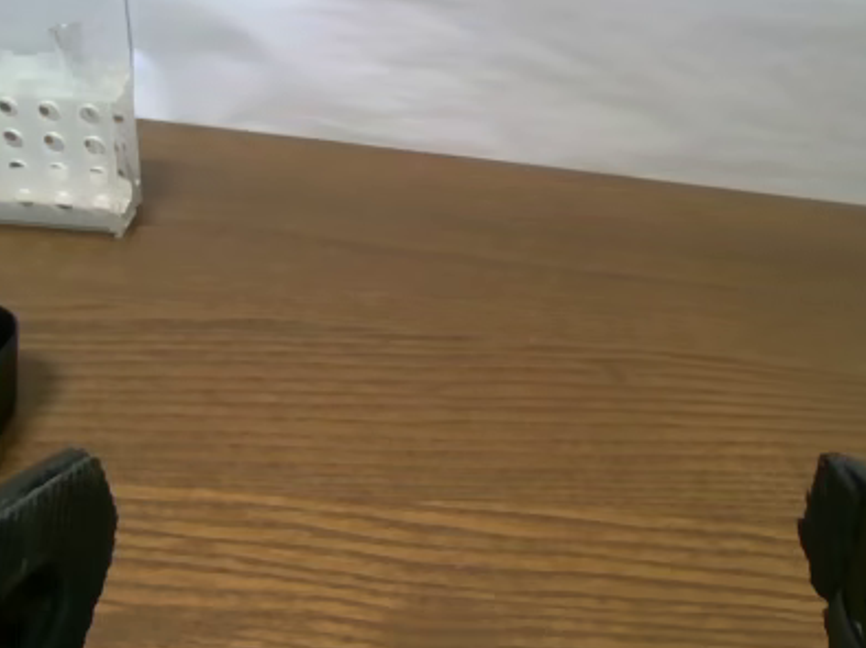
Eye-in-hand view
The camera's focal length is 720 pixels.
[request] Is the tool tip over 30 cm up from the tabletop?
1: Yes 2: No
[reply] 2
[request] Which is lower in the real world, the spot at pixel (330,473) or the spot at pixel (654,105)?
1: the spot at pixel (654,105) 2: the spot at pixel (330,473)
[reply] 2
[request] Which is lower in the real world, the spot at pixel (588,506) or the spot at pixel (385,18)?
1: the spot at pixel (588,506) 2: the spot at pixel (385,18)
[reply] 1
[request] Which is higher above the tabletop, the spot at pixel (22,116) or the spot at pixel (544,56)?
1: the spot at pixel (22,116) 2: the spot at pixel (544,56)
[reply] 2
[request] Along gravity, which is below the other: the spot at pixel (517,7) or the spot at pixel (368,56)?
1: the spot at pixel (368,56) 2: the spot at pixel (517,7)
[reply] 1
